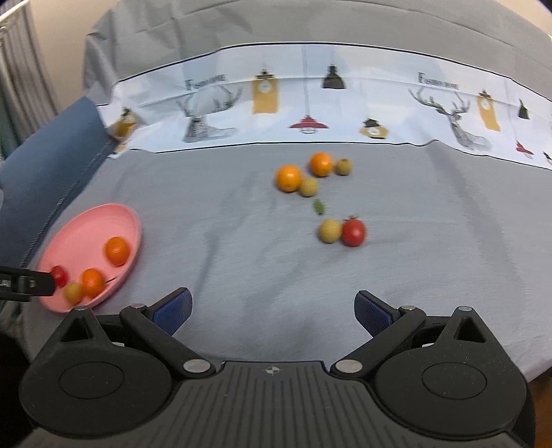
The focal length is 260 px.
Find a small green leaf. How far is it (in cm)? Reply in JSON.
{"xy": [319, 207], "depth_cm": 34.6}
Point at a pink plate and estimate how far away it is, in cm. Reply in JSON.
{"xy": [75, 247], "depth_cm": 32.2}
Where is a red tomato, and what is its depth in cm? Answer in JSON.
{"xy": [353, 232], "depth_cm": 28.8}
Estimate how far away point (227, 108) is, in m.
0.564
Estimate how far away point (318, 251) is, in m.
0.296
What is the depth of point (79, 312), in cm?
7.2
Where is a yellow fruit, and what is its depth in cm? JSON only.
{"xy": [330, 227], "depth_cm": 30.0}
